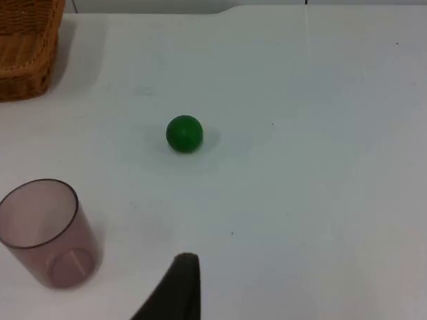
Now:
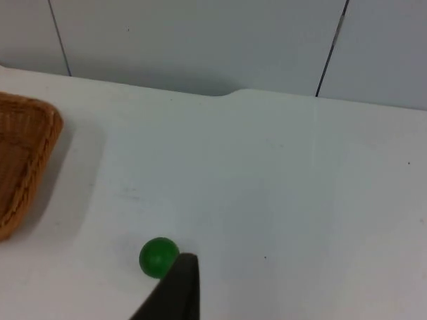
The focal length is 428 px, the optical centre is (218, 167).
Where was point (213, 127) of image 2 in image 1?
[212, 37]
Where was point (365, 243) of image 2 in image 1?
[363, 105]
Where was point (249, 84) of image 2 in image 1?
[242, 0]
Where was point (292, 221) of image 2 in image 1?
[294, 96]
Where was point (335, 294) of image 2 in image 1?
[338, 143]
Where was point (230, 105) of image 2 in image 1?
[226, 19]
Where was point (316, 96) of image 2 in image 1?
[305, 4]
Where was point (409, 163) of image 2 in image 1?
[397, 44]
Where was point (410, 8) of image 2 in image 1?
out of view
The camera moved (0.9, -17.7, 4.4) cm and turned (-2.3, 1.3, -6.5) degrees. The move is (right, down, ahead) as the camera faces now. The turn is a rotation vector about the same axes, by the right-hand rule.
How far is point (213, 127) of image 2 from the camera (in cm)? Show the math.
In image 1: (212, 37)
Lens distortion: small
With the camera's turn undone = (212, 37) rotated by (2.3, -1.3, 6.5) degrees = (218, 18)
Disparity in y = 18 - 127 = -109 px
Pixels from centre = 18 - 167 = -149 px
Depth = (focal length * move down - pixels from centre * move ahead) / disparity = (428 * (-17.7) - (-149) * 4.4) / (-109) = (-7575.6 - (-655.6)) / (-109) = -6920 / (-109) = 63.5 cm
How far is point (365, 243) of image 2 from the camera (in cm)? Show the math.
In image 1: (363, 105)
Lens distortion: small
With the camera's turn undone = (363, 105) rotated by (2.3, -1.3, 6.5) degrees = (360, 104)
Disparity in y = 104 - 243 = -139 px
Pixels from centre = 104 - 167 = -63 px
Depth = (focal length * move down - pixels from centre * move ahead) / disparity = (428 * (-17.7) - (-63) * 4.4) / (-139) = (-7575.6 - (-277.2)) / (-139) = -7298.4 / (-139) = 52.5 cm
